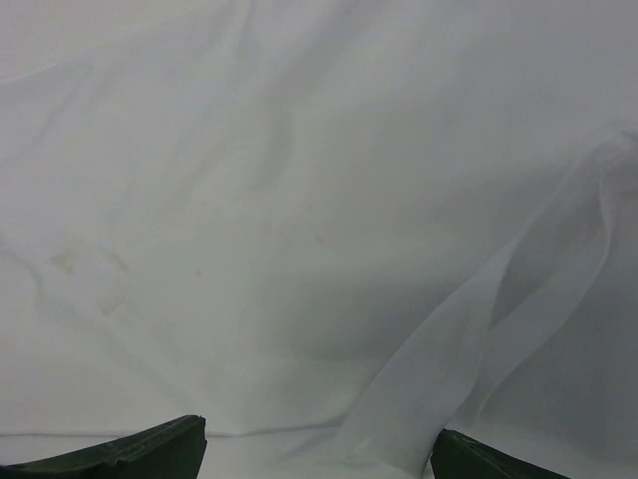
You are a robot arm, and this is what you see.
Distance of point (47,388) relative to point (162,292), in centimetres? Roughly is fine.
11 centimetres
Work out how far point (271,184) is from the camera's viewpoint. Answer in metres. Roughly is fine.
0.18 metres
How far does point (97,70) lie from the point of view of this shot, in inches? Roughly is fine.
8 inches
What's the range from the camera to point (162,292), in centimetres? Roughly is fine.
20 centimetres
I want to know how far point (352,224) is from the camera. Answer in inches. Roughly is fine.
7 inches
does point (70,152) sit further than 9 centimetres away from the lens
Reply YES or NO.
YES
